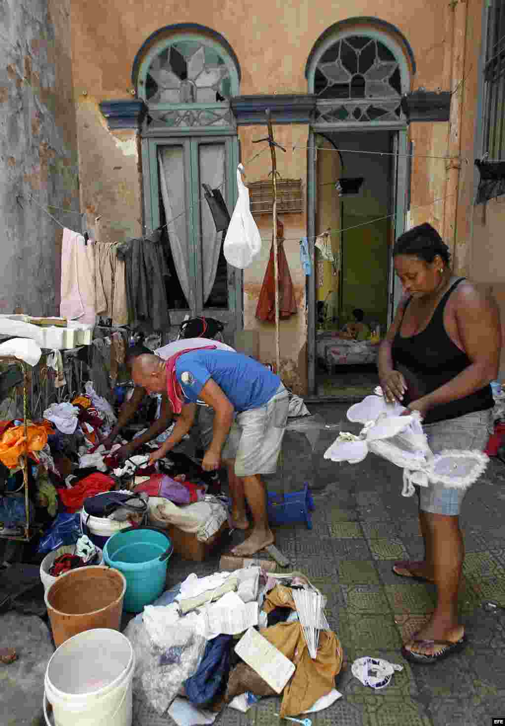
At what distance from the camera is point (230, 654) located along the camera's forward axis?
8.68 ft

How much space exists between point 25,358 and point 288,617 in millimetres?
2015

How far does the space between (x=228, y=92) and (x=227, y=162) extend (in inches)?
36.3

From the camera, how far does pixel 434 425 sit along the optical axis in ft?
8.78

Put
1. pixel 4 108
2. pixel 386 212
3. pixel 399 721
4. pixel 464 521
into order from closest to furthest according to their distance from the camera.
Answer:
1. pixel 399 721
2. pixel 464 521
3. pixel 4 108
4. pixel 386 212

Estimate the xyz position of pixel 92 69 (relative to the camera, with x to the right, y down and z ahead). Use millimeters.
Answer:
(-2090, -3832, 6941)

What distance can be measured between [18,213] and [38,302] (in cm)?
95

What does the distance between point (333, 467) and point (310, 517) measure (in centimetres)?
117

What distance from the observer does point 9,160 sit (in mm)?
5156

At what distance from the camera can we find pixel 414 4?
268 inches

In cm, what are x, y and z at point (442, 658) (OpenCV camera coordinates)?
(97, 151, 271)

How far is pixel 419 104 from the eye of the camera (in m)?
6.92

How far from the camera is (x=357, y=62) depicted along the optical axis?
281 inches

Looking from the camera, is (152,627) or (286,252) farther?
(286,252)

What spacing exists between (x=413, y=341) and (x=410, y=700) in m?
1.72

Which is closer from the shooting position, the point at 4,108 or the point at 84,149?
the point at 4,108

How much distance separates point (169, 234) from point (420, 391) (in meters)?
5.49

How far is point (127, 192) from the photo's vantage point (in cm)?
719

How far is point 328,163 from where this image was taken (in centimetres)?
1192

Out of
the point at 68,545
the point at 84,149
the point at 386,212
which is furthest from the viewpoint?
the point at 386,212

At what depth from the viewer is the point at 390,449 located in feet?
8.29

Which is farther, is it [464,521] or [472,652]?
[464,521]

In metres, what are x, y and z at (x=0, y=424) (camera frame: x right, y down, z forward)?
(-1.63, 0.40, 3.45)
